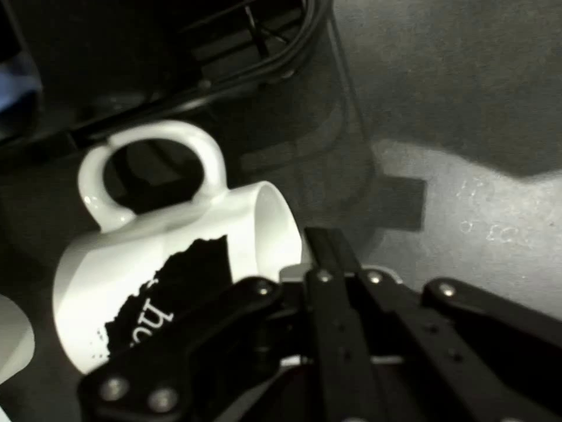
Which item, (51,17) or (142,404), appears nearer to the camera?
(142,404)

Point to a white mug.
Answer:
[106,293]

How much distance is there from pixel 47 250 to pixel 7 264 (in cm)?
4.0

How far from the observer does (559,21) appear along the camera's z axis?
205 millimetres

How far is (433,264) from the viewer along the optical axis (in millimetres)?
236

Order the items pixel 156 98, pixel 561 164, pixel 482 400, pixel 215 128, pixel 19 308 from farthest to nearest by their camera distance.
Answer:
pixel 19 308, pixel 215 128, pixel 561 164, pixel 156 98, pixel 482 400

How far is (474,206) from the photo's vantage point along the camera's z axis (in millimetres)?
226

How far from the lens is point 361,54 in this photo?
0.226m

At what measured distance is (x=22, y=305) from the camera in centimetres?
30.9

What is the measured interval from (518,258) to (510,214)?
23 mm

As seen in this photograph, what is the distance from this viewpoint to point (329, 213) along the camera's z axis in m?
0.243

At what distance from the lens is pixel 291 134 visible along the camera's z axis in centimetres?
24.0

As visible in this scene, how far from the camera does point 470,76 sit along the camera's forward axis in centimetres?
21.7

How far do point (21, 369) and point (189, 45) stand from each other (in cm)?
26.8

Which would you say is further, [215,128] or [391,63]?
[215,128]

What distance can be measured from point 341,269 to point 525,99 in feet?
0.469

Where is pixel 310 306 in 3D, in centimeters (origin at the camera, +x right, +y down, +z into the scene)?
(0.7, 2.4, 10.7)

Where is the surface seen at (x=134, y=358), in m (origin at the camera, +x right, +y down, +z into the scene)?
(-0.031, 0.031, 0.089)
